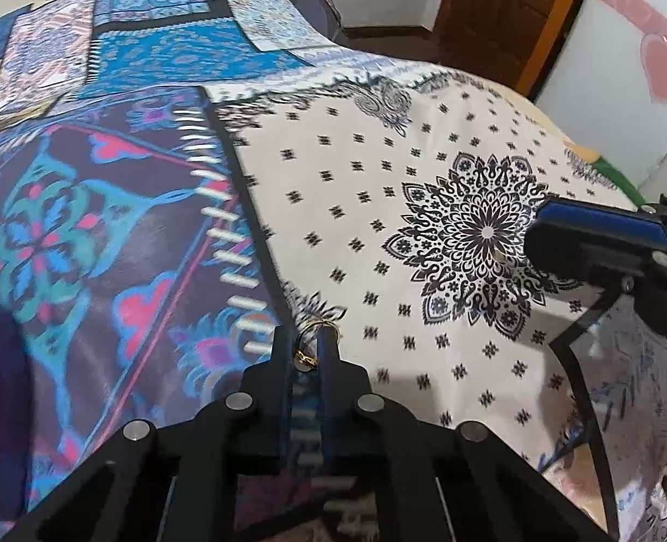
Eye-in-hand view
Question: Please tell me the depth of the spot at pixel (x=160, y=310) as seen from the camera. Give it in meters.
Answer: Depth: 0.116 meters.

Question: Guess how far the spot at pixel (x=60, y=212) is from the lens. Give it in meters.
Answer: About 0.110 meters from the camera.

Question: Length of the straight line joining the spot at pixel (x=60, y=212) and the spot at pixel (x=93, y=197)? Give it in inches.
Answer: It comes to 0.7 inches.

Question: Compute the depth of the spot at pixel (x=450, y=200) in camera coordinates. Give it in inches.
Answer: That's 6.7 inches.

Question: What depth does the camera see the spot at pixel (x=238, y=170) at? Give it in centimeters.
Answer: The camera is 14.3 centimeters from the spot at pixel (x=238, y=170).

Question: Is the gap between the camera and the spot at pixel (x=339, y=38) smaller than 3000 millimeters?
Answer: Yep

